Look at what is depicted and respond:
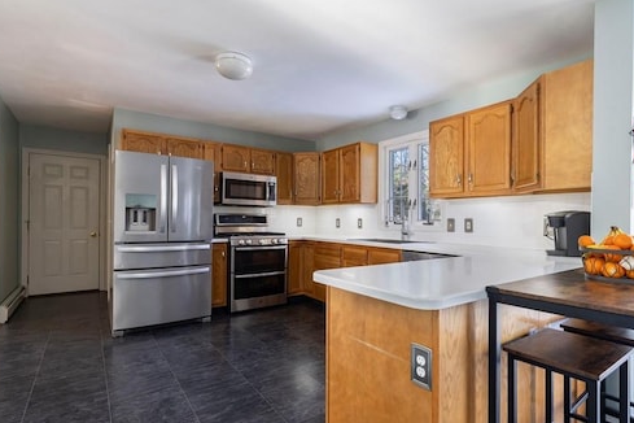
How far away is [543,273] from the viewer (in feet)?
5.23

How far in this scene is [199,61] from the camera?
301 centimetres

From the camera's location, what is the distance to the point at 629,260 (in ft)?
4.35

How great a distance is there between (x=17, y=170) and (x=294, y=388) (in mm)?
4889

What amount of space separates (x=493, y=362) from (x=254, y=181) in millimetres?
4033

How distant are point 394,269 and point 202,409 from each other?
1.44 meters

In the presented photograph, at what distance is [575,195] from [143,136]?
4289 mm

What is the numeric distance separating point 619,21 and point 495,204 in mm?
1699

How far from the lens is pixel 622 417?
1165 millimetres

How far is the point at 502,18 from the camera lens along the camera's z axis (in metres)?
2.25

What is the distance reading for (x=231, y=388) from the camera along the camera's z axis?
2.42m

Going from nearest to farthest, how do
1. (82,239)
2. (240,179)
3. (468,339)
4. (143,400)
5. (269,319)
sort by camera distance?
(468,339) < (143,400) < (269,319) < (240,179) < (82,239)

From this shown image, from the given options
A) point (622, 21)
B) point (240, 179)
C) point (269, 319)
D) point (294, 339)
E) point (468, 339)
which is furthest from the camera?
point (240, 179)

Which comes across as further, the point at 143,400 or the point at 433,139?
the point at 433,139

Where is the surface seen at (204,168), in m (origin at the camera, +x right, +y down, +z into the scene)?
(-1.22, -0.46, 4.11)

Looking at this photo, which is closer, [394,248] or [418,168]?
[394,248]

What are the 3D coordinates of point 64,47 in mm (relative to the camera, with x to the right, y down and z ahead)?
(-1835, -1191, 2838)

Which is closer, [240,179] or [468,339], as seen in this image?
[468,339]

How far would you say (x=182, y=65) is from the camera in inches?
122

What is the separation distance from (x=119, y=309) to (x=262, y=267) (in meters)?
1.55

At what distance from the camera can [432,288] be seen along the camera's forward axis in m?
1.20

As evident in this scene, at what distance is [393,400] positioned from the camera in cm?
129

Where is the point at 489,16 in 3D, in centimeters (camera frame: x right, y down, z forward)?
(105, -118, 223)
